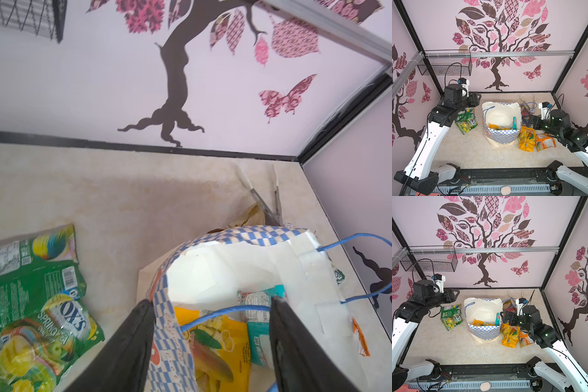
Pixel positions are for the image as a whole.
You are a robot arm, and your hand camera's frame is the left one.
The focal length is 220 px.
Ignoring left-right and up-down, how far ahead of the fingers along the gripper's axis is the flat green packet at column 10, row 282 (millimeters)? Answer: 191 mm
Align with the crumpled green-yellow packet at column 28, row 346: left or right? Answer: left
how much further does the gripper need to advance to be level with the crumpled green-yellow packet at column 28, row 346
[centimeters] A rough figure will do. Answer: 13 cm
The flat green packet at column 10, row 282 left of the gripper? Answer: yes
